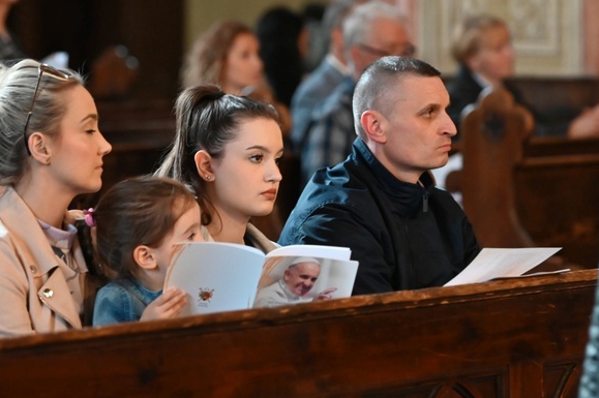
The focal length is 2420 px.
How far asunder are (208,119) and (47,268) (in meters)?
0.96

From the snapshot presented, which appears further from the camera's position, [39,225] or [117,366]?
[39,225]

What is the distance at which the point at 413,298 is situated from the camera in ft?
16.3

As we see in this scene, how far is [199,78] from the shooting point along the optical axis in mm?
11170

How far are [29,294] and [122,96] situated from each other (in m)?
12.5

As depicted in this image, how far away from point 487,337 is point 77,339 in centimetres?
122

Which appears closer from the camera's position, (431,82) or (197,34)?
(431,82)

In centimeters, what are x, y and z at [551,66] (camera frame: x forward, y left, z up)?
(1914, -199, 104)

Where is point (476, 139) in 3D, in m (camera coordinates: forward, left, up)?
(10.57, -0.77, 0.26)

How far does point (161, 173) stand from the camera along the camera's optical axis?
20.7 feet

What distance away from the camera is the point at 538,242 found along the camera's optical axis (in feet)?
35.9

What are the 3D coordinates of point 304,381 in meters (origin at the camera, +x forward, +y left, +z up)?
(4.73, -0.01, -0.36)

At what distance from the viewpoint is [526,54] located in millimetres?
19217

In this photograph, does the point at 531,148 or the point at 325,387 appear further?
the point at 531,148

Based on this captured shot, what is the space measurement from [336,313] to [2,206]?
1.13 meters

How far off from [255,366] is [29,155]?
4.21 ft

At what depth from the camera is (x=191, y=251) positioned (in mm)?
4985

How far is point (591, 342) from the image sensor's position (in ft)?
12.3

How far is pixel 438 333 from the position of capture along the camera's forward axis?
506 cm

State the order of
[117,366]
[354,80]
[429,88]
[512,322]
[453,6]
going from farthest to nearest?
[453,6], [354,80], [429,88], [512,322], [117,366]

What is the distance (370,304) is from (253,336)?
32 cm

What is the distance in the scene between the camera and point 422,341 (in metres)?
5.02

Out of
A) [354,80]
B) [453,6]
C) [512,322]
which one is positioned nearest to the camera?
[512,322]
